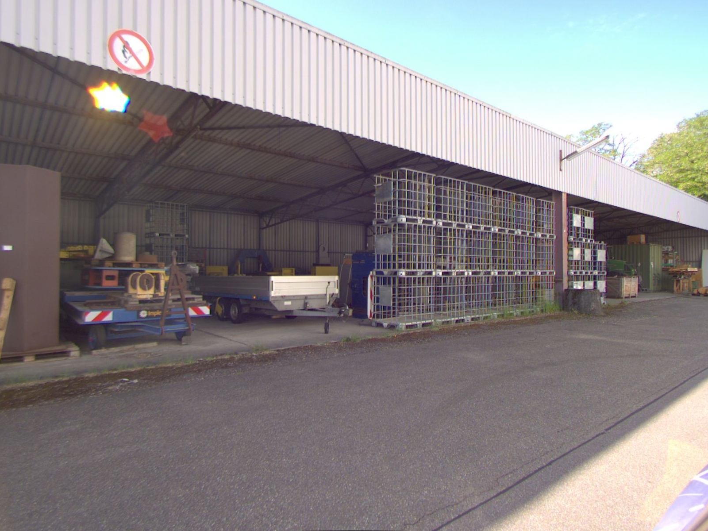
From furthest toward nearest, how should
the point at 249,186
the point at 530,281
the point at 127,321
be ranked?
the point at 249,186
the point at 530,281
the point at 127,321

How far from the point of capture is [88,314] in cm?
629

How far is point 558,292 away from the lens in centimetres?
1462

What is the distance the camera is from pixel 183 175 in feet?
54.0

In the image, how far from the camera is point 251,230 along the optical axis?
22878mm

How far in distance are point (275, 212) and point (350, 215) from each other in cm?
465

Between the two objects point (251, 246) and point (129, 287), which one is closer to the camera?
point (129, 287)

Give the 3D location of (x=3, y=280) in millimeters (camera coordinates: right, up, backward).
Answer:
(-4712, -188, -5923)

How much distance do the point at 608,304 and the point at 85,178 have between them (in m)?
19.6

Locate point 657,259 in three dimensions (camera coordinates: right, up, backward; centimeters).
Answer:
(1854, 32, -2679)

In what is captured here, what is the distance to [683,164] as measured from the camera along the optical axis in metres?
41.8

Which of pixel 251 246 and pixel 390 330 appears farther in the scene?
pixel 251 246

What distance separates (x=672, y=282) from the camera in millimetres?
27757

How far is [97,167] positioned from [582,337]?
15.4 metres

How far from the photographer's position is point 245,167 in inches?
626

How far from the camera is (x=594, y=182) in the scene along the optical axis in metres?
16.1

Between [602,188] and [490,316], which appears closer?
[490,316]

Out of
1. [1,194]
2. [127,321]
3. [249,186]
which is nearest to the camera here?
[1,194]

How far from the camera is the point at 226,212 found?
22.0 metres

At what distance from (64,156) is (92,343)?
9453mm

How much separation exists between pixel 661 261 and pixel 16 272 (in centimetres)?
3169

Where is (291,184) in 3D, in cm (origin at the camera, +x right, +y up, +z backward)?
(-263, 329, -1856)

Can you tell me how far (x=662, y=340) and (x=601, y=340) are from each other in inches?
46.8
